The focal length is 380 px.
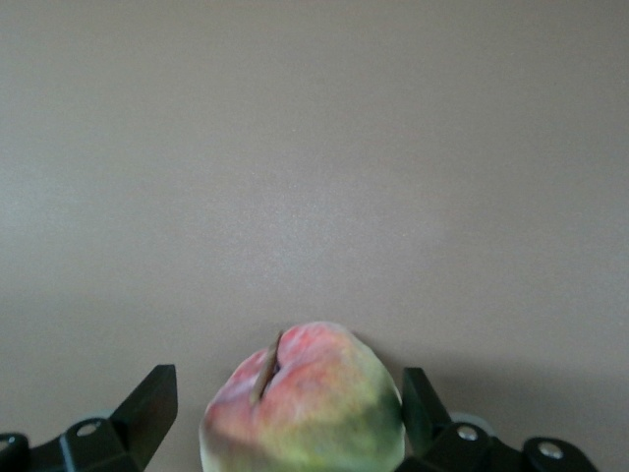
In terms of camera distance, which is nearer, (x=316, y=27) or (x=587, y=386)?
(x=587, y=386)

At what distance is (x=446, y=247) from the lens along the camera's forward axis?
0.191 meters

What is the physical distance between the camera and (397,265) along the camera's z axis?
193 mm

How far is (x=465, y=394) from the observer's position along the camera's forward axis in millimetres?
178

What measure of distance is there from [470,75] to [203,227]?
16.7 centimetres

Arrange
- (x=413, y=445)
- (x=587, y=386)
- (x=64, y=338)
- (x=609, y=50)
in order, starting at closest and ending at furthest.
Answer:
1. (x=413, y=445)
2. (x=587, y=386)
3. (x=609, y=50)
4. (x=64, y=338)

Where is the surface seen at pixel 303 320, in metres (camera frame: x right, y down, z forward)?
(-0.007, 0.042, 0.195)

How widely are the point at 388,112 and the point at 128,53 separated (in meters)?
0.170

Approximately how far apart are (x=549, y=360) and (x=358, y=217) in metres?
0.112

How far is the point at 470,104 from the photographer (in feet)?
0.659

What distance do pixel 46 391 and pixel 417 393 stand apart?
0.206 meters

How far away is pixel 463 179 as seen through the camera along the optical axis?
19.5cm

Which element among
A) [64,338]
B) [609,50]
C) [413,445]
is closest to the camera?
[413,445]

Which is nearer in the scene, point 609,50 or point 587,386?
point 587,386

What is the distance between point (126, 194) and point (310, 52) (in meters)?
0.136

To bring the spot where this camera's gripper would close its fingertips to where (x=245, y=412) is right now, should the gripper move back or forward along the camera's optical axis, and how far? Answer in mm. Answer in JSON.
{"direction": "back", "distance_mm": 34}

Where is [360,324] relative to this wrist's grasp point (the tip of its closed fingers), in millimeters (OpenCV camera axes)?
(32, -16, 27)

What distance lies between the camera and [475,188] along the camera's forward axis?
0.193 m

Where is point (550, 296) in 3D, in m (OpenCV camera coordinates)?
(0.111, 0.028, 0.179)

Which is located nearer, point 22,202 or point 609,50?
point 609,50

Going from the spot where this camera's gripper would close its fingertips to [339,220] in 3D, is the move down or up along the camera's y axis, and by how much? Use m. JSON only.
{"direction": "up", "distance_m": 0.069}

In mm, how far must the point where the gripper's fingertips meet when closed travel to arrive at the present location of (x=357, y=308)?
48

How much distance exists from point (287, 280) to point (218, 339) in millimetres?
48

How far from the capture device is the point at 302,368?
0.135 m

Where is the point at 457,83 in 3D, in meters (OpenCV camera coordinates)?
(0.076, -0.083, 0.204)

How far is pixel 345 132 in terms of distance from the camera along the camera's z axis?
209 mm

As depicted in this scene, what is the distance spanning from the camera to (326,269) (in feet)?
0.647
